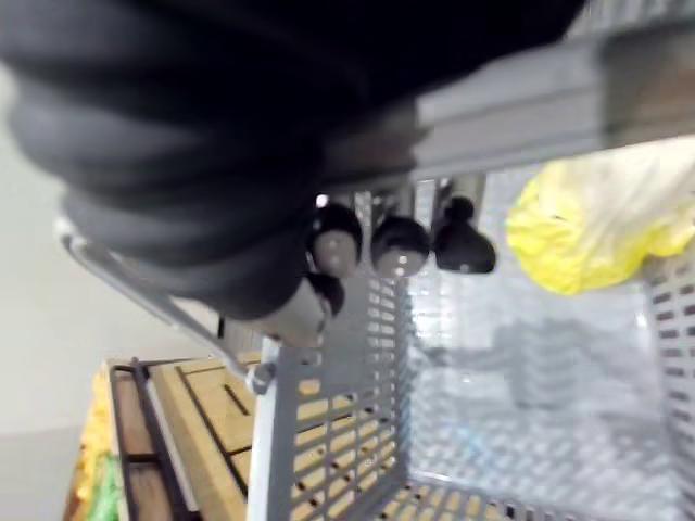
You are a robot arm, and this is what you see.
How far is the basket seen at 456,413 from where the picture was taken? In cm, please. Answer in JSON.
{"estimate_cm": 30.7}
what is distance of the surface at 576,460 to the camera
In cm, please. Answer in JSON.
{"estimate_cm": 25.5}
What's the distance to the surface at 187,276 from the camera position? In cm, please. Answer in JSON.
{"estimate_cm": 6.5}
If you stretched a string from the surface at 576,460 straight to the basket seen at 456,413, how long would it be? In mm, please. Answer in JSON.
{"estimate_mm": 93}
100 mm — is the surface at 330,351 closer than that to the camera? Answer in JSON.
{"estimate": false}
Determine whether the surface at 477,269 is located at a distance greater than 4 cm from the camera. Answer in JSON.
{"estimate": true}
